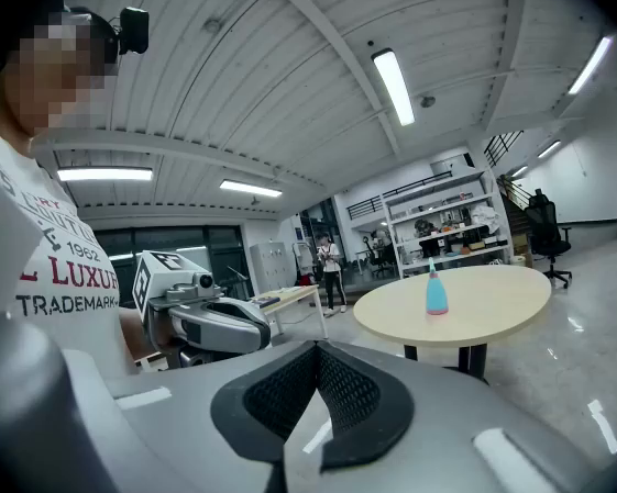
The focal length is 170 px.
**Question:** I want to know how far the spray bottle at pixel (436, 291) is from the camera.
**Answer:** around 0.50 m

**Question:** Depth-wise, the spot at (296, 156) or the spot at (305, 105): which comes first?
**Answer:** the spot at (305, 105)

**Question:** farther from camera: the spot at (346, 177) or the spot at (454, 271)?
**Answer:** the spot at (346, 177)

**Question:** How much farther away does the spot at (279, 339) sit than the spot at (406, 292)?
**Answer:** around 1.51 m

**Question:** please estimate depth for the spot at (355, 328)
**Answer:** around 2.25 m

